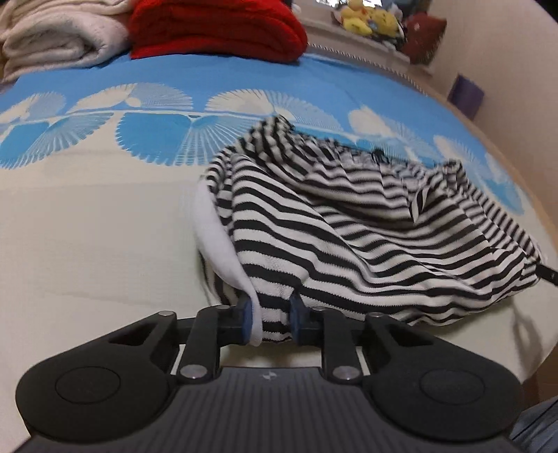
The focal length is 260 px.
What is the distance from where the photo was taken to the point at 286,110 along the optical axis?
49.9 cm

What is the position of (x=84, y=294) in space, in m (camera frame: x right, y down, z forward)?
(-0.181, 0.058, 0.193)

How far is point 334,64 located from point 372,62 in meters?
0.458

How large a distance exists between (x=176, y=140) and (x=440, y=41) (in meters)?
1.580

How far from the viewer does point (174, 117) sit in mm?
400

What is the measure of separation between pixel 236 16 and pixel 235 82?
0.274 meters

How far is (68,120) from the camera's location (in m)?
0.351

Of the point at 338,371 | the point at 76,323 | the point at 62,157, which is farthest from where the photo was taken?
the point at 62,157

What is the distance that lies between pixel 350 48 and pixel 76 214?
4.663 feet

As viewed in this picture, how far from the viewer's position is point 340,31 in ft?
3.329

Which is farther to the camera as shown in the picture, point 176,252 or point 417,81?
point 417,81

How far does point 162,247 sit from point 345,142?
1.236ft

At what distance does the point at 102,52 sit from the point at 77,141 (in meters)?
0.487

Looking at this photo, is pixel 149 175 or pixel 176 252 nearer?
pixel 176 252

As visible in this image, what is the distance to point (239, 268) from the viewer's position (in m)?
0.146

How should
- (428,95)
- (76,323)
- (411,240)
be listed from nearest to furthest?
(76,323) < (411,240) < (428,95)

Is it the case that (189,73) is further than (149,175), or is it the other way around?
(189,73)

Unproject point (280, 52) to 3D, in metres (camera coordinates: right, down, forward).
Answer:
(0.013, -0.593, 0.711)

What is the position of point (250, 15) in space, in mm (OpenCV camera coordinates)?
(-76, -644, 569)

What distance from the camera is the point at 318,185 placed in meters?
0.244

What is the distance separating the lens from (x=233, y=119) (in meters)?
0.431

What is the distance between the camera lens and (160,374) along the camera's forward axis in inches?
2.16

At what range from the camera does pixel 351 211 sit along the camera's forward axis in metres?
0.250
